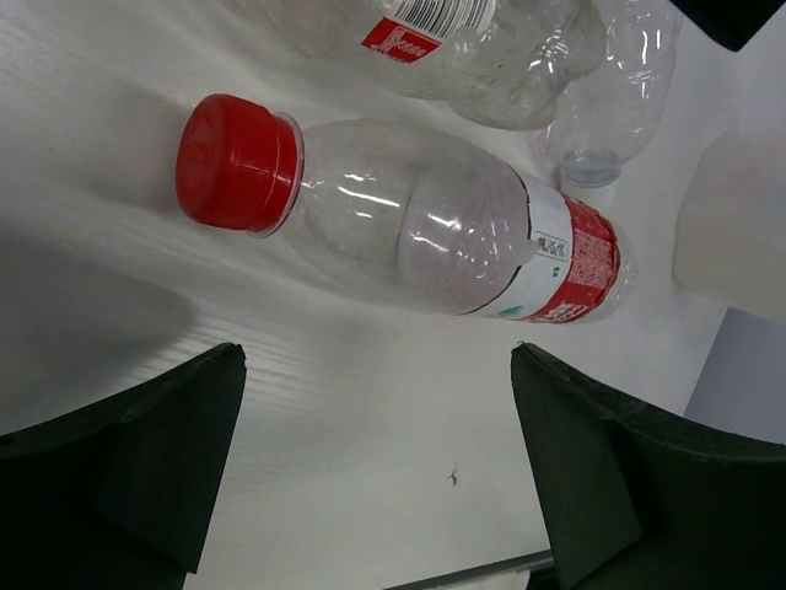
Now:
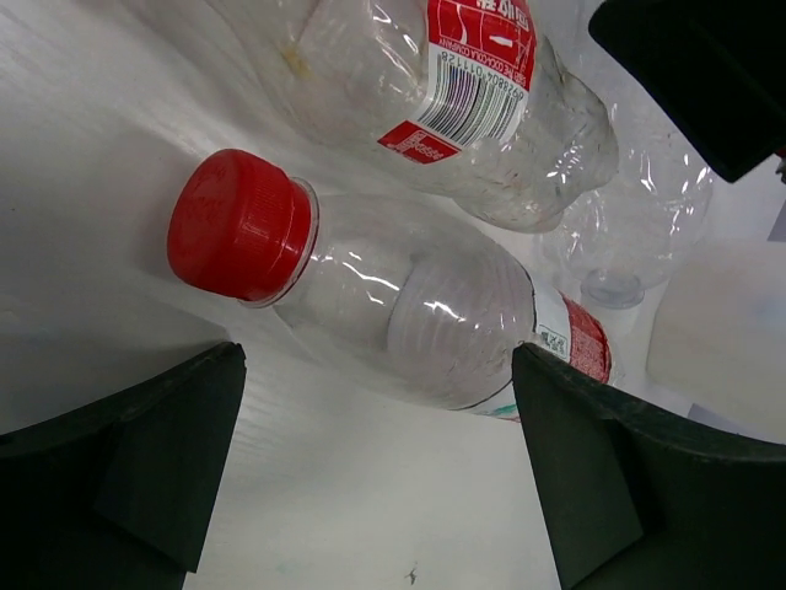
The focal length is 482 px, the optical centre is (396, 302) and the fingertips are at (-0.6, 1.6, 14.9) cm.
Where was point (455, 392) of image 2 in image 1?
[460, 298]
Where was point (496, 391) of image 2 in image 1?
[498, 294]
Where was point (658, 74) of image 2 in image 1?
out of view
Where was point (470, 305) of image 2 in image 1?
[467, 213]
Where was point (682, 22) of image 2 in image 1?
out of view
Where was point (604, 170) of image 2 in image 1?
[592, 55]
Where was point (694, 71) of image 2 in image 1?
out of view
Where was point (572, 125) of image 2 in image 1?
[555, 10]
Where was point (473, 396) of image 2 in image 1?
[477, 300]
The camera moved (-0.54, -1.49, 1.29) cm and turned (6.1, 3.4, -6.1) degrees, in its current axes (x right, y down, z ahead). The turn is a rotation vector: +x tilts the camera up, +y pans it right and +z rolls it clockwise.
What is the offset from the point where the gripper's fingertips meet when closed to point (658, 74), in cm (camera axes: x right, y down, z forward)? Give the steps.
In image 1: out of view, so can't triangulate
Depth by eye ≈ 16.7 cm
Right of the camera ≈ 9.2 cm
Down from the camera ≈ -8.0 cm
Offset = (right, down, depth) - fingertips = (9.2, -8.0, 16.7) - (-0.6, 1.6, 14.9) = (9.8, -9.6, 1.8) cm
Between the fingers? no
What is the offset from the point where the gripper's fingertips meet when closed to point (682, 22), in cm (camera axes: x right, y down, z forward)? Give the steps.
In image 1: out of view, so can't triangulate
Depth by eye ≈ 15.5 cm
Right of the camera = (x - centre x) * depth / focal length = (682 - 396) * 15.5 / 482 = 9.2 cm
Down from the camera = (y - centre y) * depth / focal length = (22 - 302) * 15.5 / 482 = -9.0 cm
Offset = (right, down, depth) - fingertips = (9.2, -9.0, 15.5) - (-0.6, 1.6, 14.9) = (9.8, -10.6, 0.6) cm
Between the fingers? no
